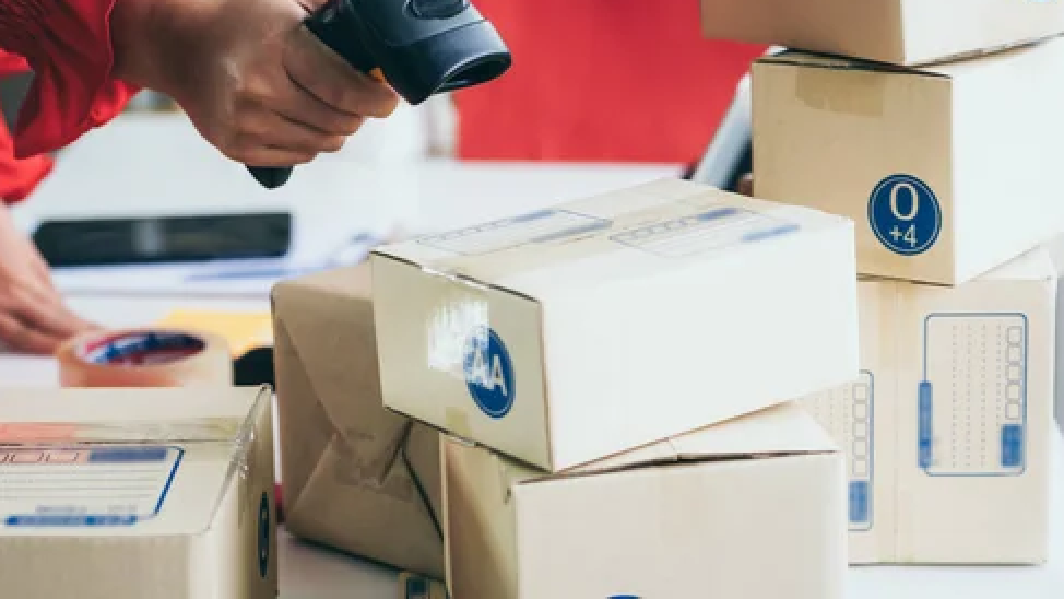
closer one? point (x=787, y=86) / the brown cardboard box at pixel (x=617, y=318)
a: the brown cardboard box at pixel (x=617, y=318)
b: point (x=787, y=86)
a
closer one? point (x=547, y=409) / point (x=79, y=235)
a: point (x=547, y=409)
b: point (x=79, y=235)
a
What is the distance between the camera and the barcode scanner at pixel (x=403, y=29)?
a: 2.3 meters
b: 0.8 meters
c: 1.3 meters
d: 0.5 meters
c
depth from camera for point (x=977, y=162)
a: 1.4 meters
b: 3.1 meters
a
